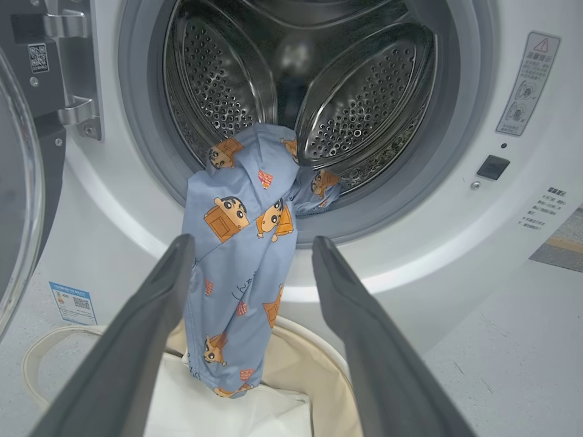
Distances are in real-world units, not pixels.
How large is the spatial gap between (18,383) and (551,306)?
1.36 metres

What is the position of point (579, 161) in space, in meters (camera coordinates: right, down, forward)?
(0.254, -0.051, 0.272)

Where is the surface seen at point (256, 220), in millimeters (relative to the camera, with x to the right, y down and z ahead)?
(-39, 3, 332)

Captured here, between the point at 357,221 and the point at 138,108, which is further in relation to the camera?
the point at 357,221

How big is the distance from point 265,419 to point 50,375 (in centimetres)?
35.9

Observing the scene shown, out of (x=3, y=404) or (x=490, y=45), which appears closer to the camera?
(x=490, y=45)

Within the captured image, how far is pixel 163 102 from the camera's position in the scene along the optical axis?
30.3 centimetres

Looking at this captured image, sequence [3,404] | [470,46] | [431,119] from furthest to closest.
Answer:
[3,404] > [431,119] > [470,46]

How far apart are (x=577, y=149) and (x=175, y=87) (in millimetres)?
395

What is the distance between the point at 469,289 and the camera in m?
0.38

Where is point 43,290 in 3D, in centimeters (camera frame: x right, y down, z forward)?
(-39.6, 11.7, 43.3)

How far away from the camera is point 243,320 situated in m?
0.35

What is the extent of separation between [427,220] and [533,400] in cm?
64.7

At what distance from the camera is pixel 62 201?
0.32m

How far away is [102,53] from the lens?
241mm

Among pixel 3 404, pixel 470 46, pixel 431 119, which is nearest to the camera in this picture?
pixel 470 46

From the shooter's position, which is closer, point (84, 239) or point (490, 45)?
point (490, 45)

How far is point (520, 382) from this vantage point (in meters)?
0.71

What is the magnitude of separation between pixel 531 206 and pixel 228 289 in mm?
320

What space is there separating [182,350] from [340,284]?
0.40 m

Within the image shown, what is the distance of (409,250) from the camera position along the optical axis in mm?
367

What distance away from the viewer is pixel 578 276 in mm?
1150

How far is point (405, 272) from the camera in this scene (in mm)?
375
